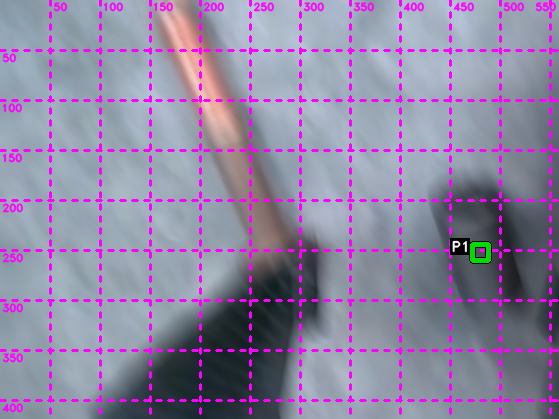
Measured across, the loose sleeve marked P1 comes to 2.0 cm.
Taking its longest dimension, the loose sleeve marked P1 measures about 3.8 cm.
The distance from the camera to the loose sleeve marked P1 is 15.3 cm.
